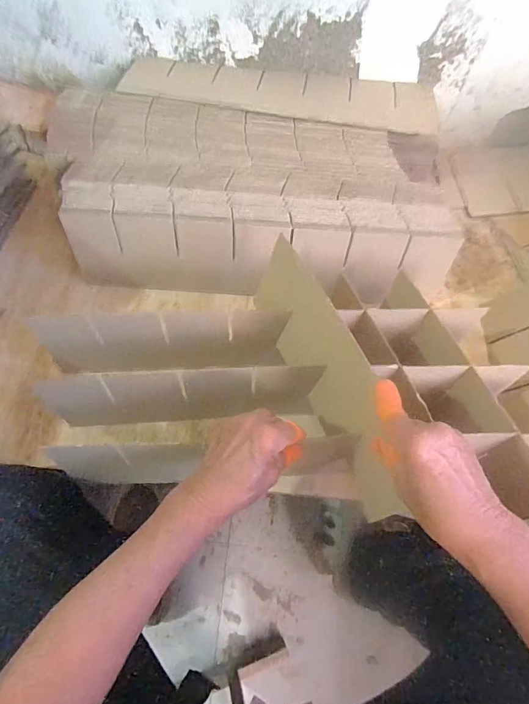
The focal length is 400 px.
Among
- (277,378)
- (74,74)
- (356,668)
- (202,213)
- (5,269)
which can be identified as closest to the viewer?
(277,378)

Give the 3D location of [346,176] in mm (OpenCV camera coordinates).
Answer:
(125, -268, 610)

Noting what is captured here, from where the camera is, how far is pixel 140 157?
0.612 metres

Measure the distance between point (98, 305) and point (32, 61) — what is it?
21.64 inches

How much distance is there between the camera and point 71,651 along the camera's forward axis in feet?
0.906

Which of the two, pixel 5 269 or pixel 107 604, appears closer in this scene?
pixel 107 604

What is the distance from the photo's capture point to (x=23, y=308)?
24.05 inches

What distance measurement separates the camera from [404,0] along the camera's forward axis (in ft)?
2.141

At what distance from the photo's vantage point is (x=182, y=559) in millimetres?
324

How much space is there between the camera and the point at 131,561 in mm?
314

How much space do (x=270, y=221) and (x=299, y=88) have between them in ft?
1.120

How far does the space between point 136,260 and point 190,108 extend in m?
0.289

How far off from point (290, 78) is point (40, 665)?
87.3 cm

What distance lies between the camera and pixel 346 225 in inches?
21.96

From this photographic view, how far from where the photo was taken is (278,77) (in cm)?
73.1

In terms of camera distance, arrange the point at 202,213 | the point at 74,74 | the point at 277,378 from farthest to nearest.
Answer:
the point at 74,74, the point at 202,213, the point at 277,378

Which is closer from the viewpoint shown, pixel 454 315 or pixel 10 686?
pixel 10 686

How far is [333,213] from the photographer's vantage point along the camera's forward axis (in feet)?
1.863

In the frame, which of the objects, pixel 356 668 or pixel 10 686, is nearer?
pixel 10 686

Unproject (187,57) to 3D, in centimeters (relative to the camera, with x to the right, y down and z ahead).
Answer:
(-14.3, -54.5, 74.0)

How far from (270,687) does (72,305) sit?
69.8cm

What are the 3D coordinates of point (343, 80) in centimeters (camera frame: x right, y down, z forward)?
(14.7, -50.4, 74.4)

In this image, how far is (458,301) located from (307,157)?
34.3cm
